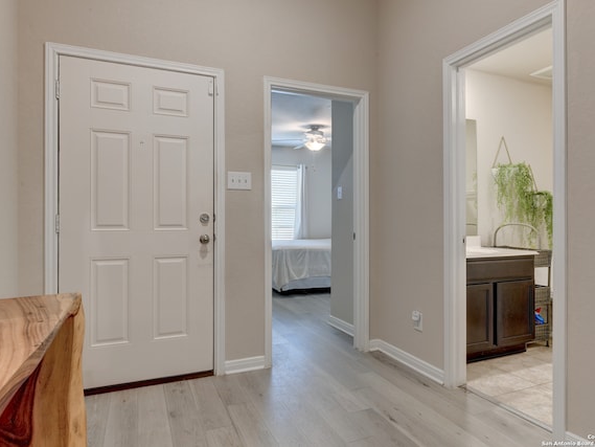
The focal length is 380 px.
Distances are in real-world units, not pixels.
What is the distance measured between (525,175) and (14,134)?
389 centimetres

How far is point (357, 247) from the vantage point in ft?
9.71

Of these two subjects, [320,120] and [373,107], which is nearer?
[373,107]

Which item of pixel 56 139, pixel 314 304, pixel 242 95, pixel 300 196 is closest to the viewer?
pixel 56 139

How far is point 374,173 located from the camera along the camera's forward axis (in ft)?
9.68

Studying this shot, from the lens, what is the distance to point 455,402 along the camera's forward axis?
211cm

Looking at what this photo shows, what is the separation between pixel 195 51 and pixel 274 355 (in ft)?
7.17

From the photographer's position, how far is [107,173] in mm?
2258

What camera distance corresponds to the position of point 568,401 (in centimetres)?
166

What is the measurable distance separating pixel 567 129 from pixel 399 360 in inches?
71.1

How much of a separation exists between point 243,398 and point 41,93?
2.06 meters

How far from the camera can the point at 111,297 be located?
2.27m

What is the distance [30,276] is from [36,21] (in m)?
1.43

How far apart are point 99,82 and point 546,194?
3.76 m

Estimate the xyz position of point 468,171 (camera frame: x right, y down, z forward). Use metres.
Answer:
(1.56, -0.48, 3.44)

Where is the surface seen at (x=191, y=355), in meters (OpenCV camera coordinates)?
(-0.68, 0.85, 2.44)

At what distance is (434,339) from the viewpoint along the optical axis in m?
2.43

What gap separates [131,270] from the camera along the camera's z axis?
2.31 m

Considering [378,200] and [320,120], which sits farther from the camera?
[320,120]

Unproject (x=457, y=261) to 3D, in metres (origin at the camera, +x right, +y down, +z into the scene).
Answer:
(0.98, 0.23, 2.31)

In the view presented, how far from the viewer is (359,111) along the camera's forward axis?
115 inches

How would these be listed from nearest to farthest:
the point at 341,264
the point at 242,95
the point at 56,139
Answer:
the point at 56,139
the point at 242,95
the point at 341,264

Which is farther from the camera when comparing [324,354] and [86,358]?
[324,354]
